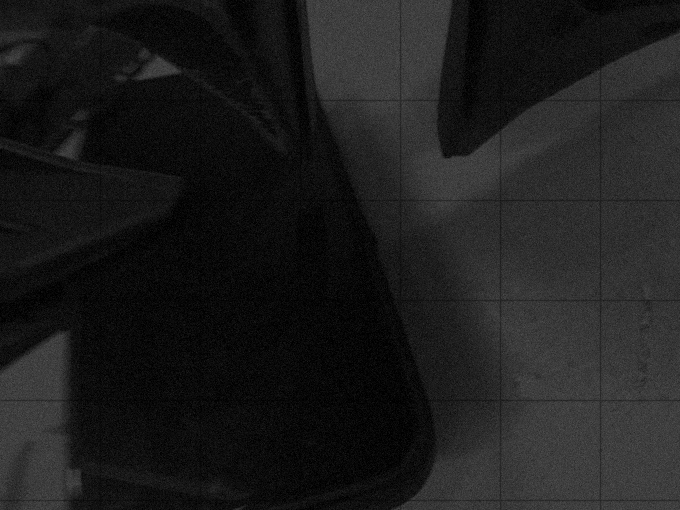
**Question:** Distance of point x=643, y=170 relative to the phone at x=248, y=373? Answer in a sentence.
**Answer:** My estimate is 4.0 inches.

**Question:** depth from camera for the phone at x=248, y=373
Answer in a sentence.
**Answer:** I'd say 5.0 inches.

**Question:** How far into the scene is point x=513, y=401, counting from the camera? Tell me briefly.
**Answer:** 5.4 inches, roughly.

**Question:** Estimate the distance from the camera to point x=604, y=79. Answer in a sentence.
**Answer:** It's about 5.8 inches away.

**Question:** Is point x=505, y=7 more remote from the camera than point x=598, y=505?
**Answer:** no

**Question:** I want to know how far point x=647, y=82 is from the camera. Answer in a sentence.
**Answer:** I'd say 5.5 inches.

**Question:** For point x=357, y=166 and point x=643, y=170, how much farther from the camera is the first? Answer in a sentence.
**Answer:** I'd say 2.4 inches.

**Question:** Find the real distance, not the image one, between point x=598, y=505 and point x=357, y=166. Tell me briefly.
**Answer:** Somewhere around 4.8 inches.

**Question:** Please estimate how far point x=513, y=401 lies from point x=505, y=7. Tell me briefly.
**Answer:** approx 3.6 inches

